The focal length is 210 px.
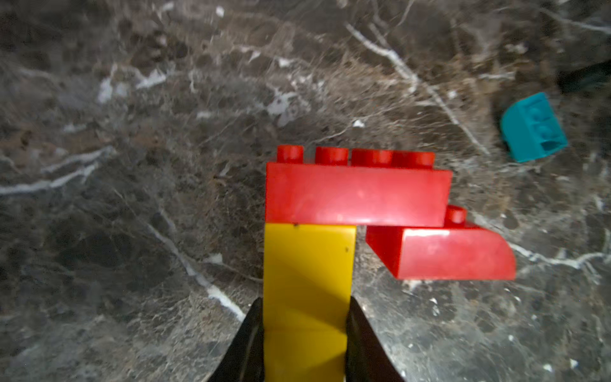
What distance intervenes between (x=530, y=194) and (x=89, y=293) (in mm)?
347

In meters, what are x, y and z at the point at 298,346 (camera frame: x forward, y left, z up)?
(0.076, 0.001, -0.053)

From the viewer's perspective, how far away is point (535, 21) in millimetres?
235

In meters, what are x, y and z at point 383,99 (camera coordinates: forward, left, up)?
(0.181, -0.071, 0.068)

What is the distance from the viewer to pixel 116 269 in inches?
5.03

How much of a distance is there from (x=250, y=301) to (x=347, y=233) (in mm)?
100

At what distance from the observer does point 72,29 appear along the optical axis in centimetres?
14.2

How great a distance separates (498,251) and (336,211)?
0.061m

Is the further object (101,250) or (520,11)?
(520,11)

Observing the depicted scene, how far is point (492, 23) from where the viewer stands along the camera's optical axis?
22.1 centimetres

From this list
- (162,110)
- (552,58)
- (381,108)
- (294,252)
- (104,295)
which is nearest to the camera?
(294,252)

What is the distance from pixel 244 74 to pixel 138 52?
0.072 metres

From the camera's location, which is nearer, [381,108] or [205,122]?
[205,122]

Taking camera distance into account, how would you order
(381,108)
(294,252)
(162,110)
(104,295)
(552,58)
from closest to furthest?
1. (294,252)
2. (104,295)
3. (162,110)
4. (381,108)
5. (552,58)

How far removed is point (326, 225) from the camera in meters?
0.071

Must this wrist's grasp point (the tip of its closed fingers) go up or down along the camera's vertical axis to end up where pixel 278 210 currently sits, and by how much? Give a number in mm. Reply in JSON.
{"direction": "up", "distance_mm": 43}

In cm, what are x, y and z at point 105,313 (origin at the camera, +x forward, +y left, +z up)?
(12.4, 11.2, -6.9)

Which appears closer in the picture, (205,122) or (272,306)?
(272,306)

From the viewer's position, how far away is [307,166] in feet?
0.223

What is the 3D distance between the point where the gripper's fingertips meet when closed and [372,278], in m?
0.082

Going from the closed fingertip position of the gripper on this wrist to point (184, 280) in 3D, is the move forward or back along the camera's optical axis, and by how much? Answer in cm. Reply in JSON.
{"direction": "forward", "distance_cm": 3.8}

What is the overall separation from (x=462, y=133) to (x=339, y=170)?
187 millimetres

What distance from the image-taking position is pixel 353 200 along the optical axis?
0.230 feet

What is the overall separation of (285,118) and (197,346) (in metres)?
0.152

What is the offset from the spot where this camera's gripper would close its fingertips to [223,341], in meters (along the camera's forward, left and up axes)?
(0.038, 0.048, -0.040)

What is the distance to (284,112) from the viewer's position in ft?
0.532

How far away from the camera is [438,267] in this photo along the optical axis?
2.98 inches
